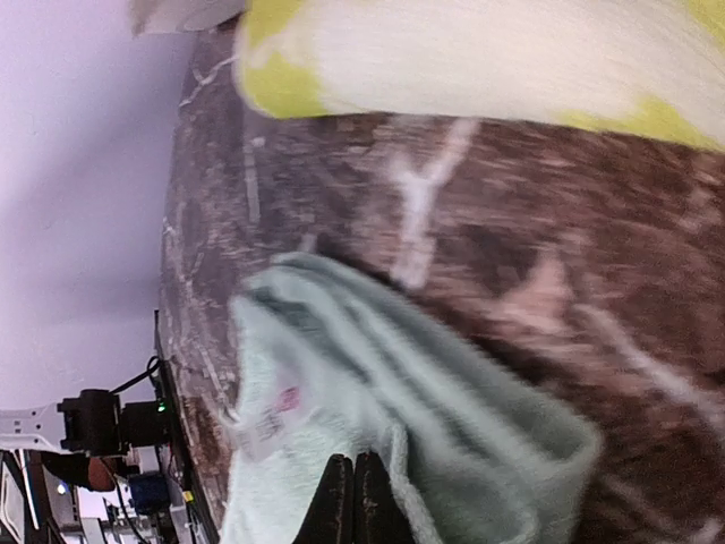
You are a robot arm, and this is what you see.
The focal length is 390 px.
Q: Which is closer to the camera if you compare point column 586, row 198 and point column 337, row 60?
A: Point column 586, row 198 is nearer.
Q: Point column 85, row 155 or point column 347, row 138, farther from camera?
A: Point column 85, row 155 is further.
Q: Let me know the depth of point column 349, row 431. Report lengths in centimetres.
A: 10.1 cm.
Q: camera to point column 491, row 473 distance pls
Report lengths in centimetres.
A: Around 6.8 cm.
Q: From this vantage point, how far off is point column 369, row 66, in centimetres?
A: Maybe 7.2 cm.
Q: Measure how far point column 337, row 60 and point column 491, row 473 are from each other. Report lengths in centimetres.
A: 9.4 cm or so.
